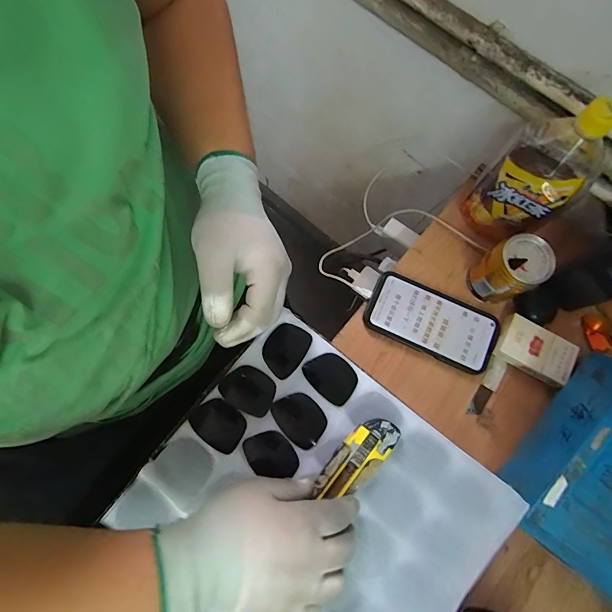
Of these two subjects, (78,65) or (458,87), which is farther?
(458,87)

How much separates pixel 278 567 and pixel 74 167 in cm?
29.5

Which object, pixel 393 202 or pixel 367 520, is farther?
pixel 393 202

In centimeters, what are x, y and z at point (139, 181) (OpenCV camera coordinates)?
(-12.4, -9.2, 27.7)

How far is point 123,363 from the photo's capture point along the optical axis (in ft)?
1.046

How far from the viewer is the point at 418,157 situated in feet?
2.137

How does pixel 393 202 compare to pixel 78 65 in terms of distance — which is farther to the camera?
pixel 393 202

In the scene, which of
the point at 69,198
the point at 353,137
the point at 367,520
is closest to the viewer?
the point at 69,198

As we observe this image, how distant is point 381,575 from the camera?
1.145ft

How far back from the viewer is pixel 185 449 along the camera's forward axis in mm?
374

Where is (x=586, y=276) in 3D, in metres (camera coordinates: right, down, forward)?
(0.324, -0.034, 0.436)

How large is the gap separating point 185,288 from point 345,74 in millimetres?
459

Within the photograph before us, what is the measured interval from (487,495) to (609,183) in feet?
1.268

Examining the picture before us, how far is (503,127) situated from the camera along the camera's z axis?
479mm

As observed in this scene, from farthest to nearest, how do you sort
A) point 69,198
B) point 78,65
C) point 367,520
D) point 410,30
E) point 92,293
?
point 410,30
point 367,520
point 92,293
point 69,198
point 78,65

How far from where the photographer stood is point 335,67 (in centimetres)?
59.9

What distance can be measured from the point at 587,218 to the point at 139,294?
0.576 metres

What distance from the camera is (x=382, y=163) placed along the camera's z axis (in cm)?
73.8

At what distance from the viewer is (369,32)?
481mm

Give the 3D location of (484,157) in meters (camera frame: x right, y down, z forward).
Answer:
(0.257, -0.215, 0.543)

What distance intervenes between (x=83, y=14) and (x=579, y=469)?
49.9 centimetres

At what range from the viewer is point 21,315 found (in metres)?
0.238

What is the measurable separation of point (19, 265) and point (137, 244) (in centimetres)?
7.5
